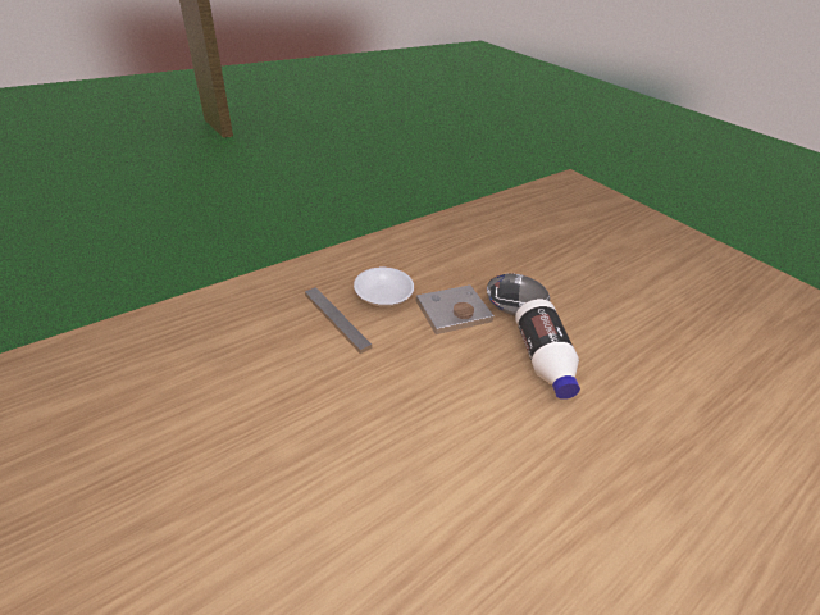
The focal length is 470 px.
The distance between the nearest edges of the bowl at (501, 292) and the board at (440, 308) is 0.9 centimetres.
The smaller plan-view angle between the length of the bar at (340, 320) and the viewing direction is 42 degrees.
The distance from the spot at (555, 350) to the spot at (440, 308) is 18.5 centimetres.
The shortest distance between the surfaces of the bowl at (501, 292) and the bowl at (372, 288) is 11.2 centimetres.
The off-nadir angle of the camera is 49 degrees.
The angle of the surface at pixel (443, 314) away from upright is 90 degrees.
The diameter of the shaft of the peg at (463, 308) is 3.1 centimetres.
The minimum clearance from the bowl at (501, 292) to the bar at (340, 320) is 19.5 centimetres.
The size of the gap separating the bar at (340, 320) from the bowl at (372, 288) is 3.7 centimetres.
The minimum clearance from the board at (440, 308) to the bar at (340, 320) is 9.5 centimetres.
